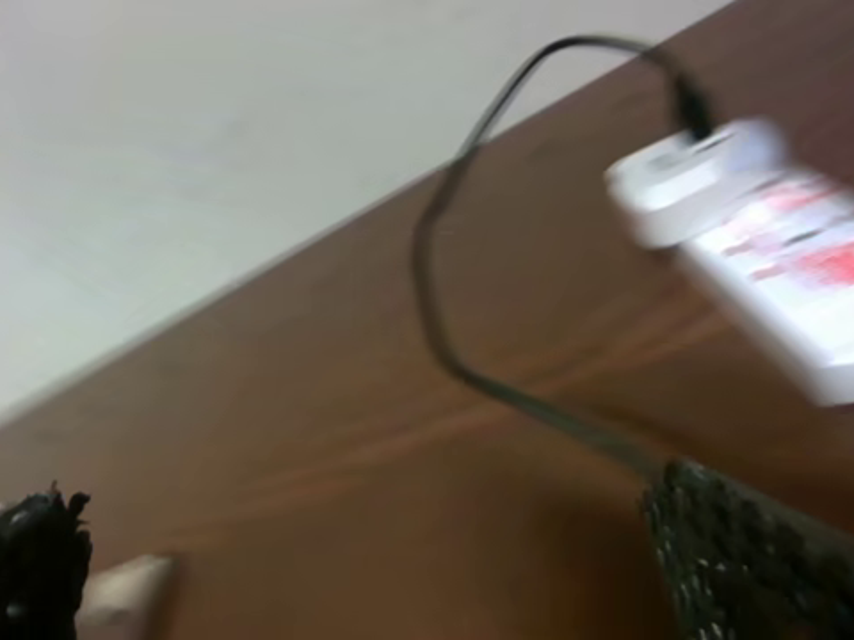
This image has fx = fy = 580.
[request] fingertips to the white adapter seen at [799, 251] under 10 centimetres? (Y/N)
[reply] N
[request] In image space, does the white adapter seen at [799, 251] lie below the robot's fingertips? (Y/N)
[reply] N
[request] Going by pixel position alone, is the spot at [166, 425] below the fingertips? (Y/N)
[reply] N
